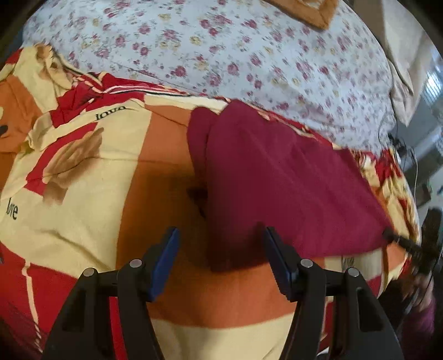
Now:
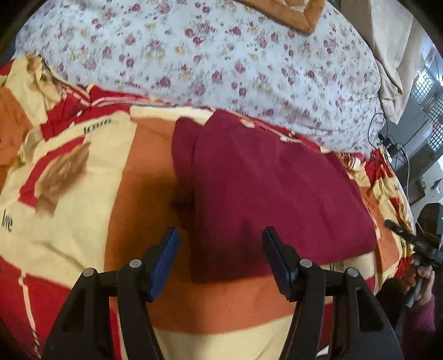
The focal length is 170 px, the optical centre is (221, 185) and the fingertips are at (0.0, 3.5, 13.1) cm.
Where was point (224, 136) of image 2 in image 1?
[240, 127]
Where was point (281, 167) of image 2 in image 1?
[295, 161]
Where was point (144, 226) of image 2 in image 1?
[157, 216]
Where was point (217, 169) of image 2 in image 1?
[231, 160]
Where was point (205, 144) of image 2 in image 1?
[220, 134]
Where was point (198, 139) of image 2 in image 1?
[212, 130]
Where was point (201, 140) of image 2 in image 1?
[215, 130]
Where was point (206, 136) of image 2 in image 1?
[221, 126]
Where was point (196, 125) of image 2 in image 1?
[212, 115]
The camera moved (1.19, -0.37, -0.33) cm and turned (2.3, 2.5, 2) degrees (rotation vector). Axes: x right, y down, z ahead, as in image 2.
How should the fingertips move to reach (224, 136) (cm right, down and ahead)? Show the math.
Match in image 1: (240, 127)
Lens distortion: small
Corrected for the turn = (240, 127) rotated by (-2.3, -2.5, -2) degrees = (230, 134)
Parallax in x = 230 - 224 = 6 px, too small to triangulate
Depth by eye ~ 20.6 cm
Right of the camera ~ 0.4 cm
Down from the camera ~ -6.1 cm
From the fingertips = (right, down, depth) - fingertips = (0.4, -6.1, 20.6) - (0.0, 3.5, 13.1) = (0.4, -9.6, 7.5) cm
Between the fingers? no
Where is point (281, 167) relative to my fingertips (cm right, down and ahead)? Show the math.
Match in image 1: (295, 161)
Lens distortion: small
Corrected for the turn = (295, 161) rotated by (-2.3, -2.5, -2) degrees = (285, 166)
Parallax in x = 285 - 281 = 4 px, too small to triangulate
Depth by eye ~ 21.9 cm
Right of the camera ~ 8.0 cm
Down from the camera ~ -2.4 cm
From the fingertips = (right, down, depth) - fingertips = (8.0, -2.4, 21.9) - (0.0, 3.5, 13.1) = (8.0, -5.9, 8.8) cm
Between the fingers? no
